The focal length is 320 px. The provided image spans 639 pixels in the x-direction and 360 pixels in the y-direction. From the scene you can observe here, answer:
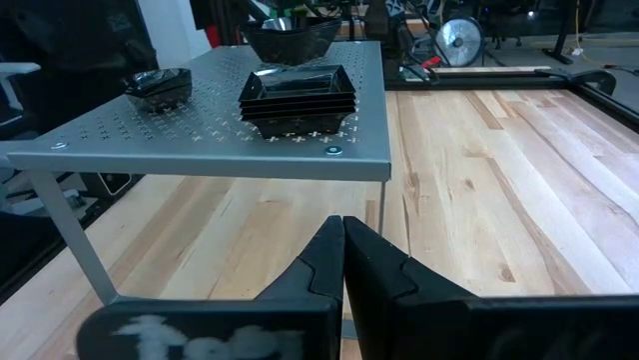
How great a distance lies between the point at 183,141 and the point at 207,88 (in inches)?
4.11

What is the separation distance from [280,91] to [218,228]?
0.687 ft

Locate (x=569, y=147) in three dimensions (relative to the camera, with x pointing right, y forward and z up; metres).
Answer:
(0.371, 0.477, 0.046)

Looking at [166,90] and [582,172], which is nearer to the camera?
[166,90]

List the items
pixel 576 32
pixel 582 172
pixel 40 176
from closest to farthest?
pixel 40 176
pixel 582 172
pixel 576 32

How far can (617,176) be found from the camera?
1.338 ft

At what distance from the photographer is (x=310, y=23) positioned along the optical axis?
0.389m

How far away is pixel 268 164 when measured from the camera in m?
0.176

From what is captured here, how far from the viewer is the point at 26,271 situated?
12.82 inches

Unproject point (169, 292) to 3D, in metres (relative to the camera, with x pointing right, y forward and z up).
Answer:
(-0.138, 0.298, -0.105)

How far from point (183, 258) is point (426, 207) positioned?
0.274 m

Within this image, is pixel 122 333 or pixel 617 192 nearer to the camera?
pixel 122 333

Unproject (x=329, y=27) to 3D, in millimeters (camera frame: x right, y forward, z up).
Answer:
(13, 376, 175)

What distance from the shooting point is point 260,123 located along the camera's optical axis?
18.3 cm

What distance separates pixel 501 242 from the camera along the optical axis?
32.7 cm

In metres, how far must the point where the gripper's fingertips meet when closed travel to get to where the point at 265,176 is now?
0.084

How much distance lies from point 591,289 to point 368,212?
0.211 metres

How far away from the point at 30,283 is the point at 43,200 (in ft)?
0.519

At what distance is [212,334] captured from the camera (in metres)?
0.036

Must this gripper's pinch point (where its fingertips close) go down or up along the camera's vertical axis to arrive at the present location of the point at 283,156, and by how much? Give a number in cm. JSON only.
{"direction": "up", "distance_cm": 3.0}

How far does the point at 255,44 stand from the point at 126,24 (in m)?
0.606

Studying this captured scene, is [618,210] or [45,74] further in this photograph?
[45,74]

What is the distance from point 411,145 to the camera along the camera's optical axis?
50.9 cm

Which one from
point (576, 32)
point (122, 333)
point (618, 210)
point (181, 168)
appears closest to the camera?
point (122, 333)

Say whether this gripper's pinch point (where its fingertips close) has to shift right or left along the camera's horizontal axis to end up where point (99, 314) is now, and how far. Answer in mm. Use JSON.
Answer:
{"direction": "left", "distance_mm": 34}

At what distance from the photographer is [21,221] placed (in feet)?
1.286

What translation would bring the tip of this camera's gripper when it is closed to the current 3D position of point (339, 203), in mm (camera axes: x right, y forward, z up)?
(15, 287, -12)
